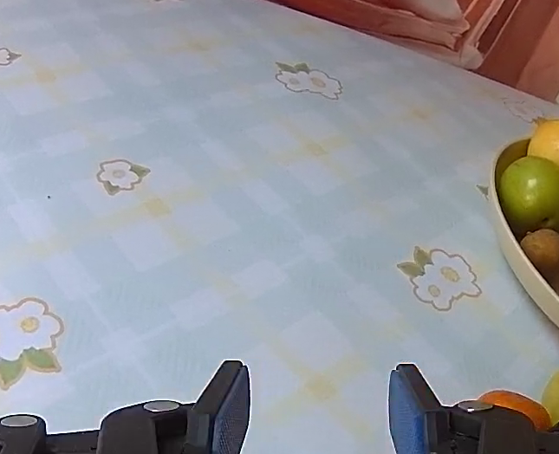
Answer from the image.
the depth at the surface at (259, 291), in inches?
About 10.7 inches.
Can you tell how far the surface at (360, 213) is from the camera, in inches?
Maybe 13.0 inches.
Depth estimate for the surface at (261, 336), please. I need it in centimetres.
About 25.6 centimetres.
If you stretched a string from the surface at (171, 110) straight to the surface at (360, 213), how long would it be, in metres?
They're about 0.115 metres apart.
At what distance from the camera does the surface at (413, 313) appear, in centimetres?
29.1 centimetres from the camera.
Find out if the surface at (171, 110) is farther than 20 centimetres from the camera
Yep
